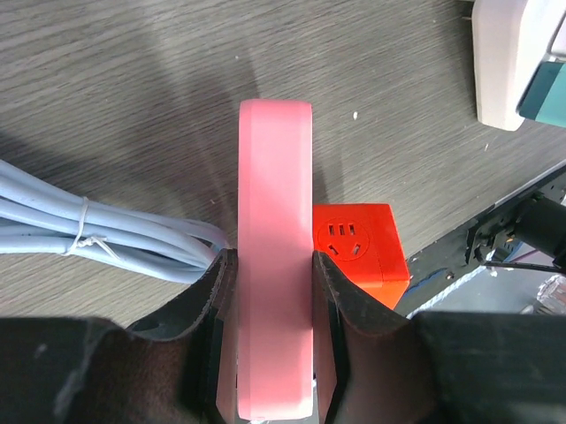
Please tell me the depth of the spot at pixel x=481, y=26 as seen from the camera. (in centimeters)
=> It's about 21.9 cm away.
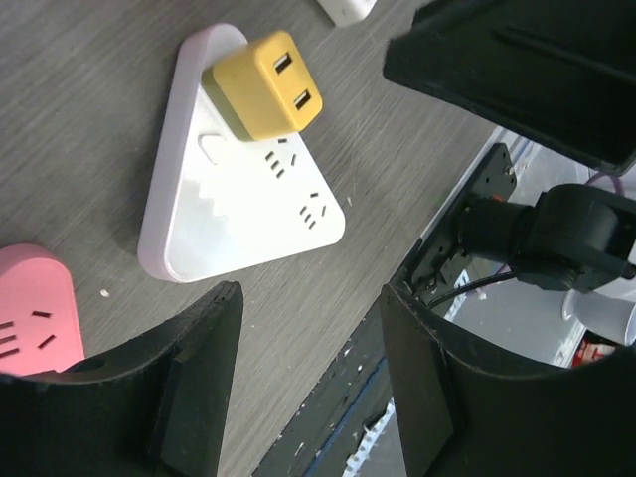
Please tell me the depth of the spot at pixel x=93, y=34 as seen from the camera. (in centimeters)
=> It's about 18.8 cm away.
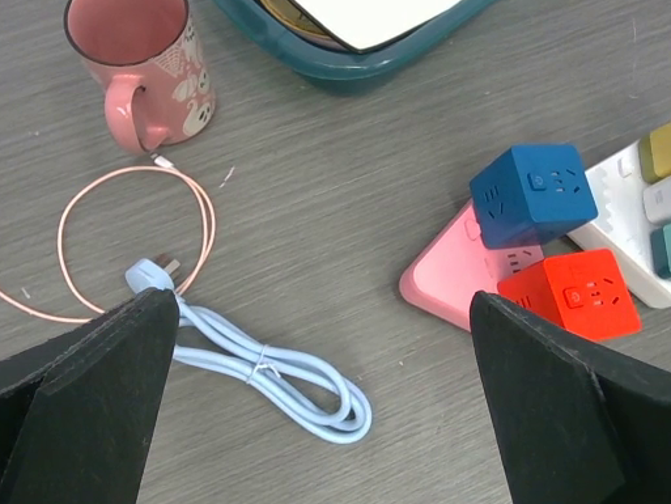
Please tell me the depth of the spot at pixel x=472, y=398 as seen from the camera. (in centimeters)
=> It's about 40.0 cm away.
